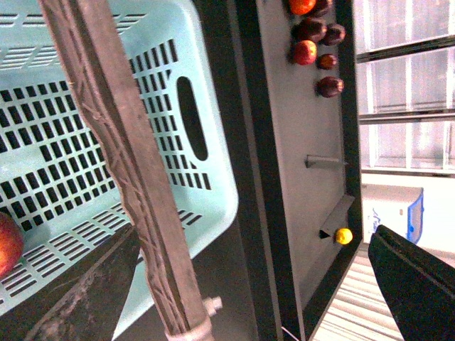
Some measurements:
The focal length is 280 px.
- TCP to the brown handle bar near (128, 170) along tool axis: 4.6 cm.
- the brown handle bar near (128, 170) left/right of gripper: Left.
